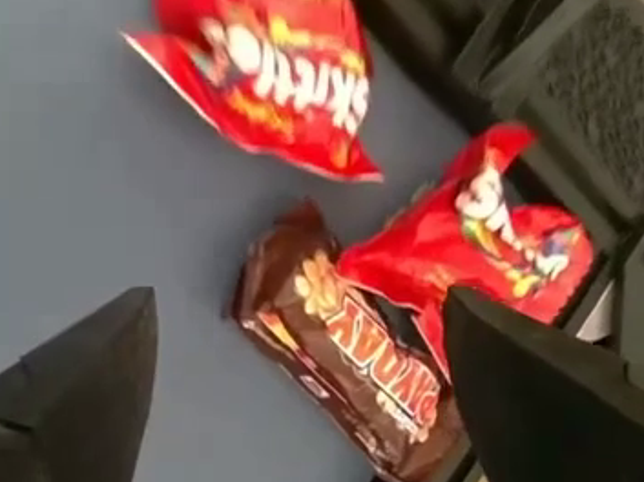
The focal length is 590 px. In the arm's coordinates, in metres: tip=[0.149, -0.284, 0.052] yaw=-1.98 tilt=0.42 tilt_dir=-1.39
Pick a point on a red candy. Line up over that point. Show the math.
Red candy: pixel (256, 52)
Where the gripper would land: (211, 250)
Offset right in the picture ≈ 0.005 m
Offset up in the picture ≈ 0.051 m
Picture right, in the arm's axes = (cos(yaw), sin(yaw)) = (cos(-1.98), sin(-1.98)) = (-0.398, -0.917)
Picture up, in the arm's axes = (-sin(yaw), cos(yaw)) = (0.917, -0.398)
Move = offset right * picture right + offset up * picture up = 0.005 * (-0.398, -0.917) + 0.051 * (0.917, -0.398) = (0.045, -0.025) m
Goal = tip + move = (0.149, -0.284) + (0.045, -0.025) = (0.194, -0.309) m
Length of the move = sqrt(0.045^2 + (-0.025)^2) = 0.051 m
Lined up to begin with (within 0.02 m)? 0.051 >= 0.02, so no
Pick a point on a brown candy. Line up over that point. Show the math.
Brown candy: pixel (309, 318)
Where the gripper would land: (211, 250)
Offset right in the picture ≈ 0.021 m
Offset up in the picture ≈ -0.015 m
Picture right, in the arm's axes = (cos(yaw), sin(yaw)) = (cos(-1.98), sin(-1.98)) = (-0.398, -0.917)
Picture up, in the arm's axes = (-sin(yaw), cos(yaw)) = (0.917, -0.398)
Move = offset right * picture right + offset up * picture up = 0.021 * (-0.398, -0.917) + (-0.015) * (0.917, -0.398) = (-0.022, -0.013) m
Goal = tip + move = (0.149, -0.284) + (-0.022, -0.013) = (0.127, -0.297) m
Length of the move = sqrt((-0.022)^2 + (-0.013)^2) = 0.026 m
Lined up to begin with (within 0.02 m)? 0.026 >= 0.02, so no
